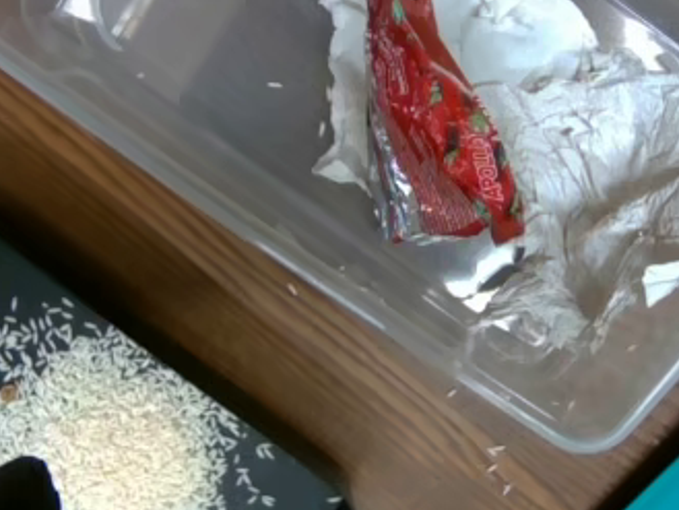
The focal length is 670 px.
pixel x=539, y=15 depth estimate: 299 mm
measured distance pixel x=473, y=508 to pixel x=539, y=15: 247 mm
viewer distance to pixel x=463, y=290: 324 mm
pixel x=405, y=219 to pixel x=519, y=40 straight line: 98 mm
pixel x=473, y=508 distance from lens: 346 mm
estimated depth of pixel x=477, y=498: 345 mm
